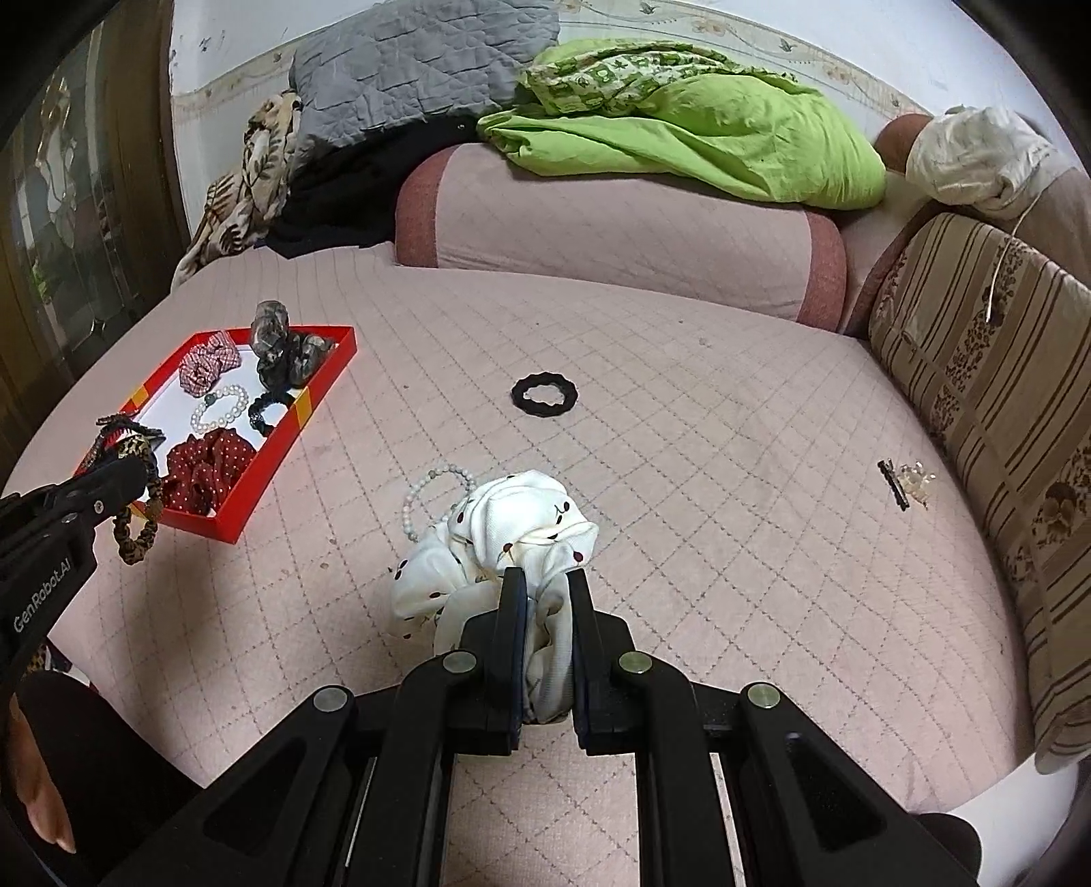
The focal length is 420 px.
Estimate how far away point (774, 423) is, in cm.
37.4
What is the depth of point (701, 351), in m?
0.457
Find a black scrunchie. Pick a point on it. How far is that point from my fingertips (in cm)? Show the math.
Where the fingertips would meet: at (541, 586), depth ≈ 12.9 cm
Black scrunchie: at (536, 408), depth ≈ 36.4 cm
Ahead = object depth - fingertip depth = 36.4 - 12.9 = 23.5 cm
Right of the fingertips ≈ -0.3 cm
Down from the fingertips ≈ -9.2 cm
Straight-line distance = sqrt(ahead^2 + right^2 + down^2) = sqrt(23.5^2 + (-0.3)^2 + (-9.2)^2) = 25.2 cm
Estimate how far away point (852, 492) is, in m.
0.313
